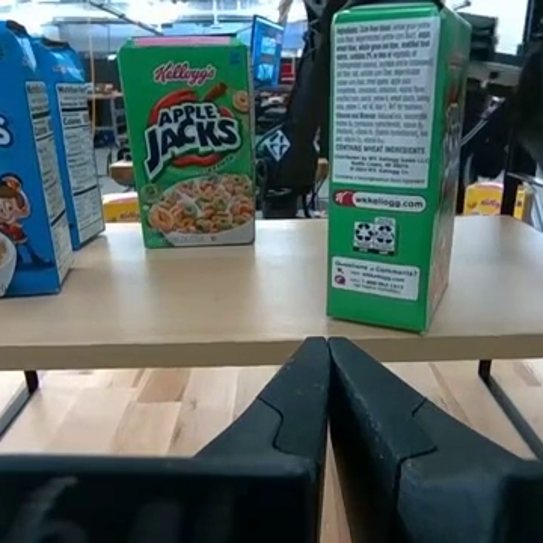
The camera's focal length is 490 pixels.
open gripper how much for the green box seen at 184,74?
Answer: My estimate is 7.1 cm.
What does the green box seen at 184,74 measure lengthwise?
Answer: Best guess, 12.1 cm.
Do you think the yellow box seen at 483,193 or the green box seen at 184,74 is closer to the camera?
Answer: The green box is the nearer one.
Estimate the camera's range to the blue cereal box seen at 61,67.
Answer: The camera is 28.2 cm from the blue cereal box seen at 61,67.
